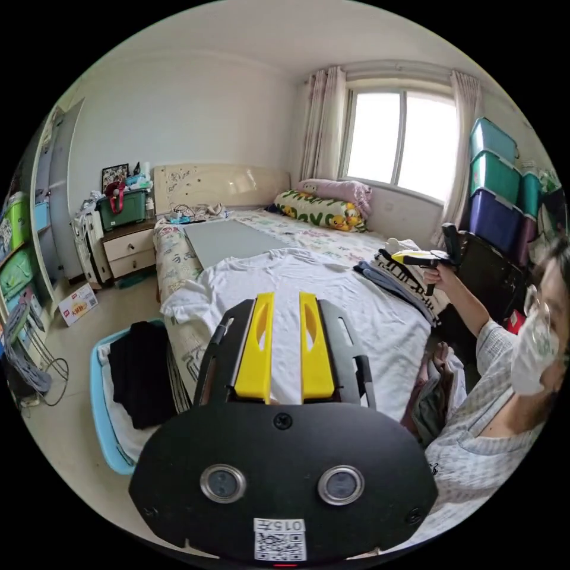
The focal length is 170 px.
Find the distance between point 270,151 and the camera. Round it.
Approx. 2.80 m.
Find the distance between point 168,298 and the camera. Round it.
Approx. 0.64 m.
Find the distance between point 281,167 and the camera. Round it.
Approx. 3.16 m.
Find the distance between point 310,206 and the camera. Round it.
Approx. 2.34 m.
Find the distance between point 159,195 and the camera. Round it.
Approx. 1.97 m.
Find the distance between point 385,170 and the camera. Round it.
Approx. 2.19 m.
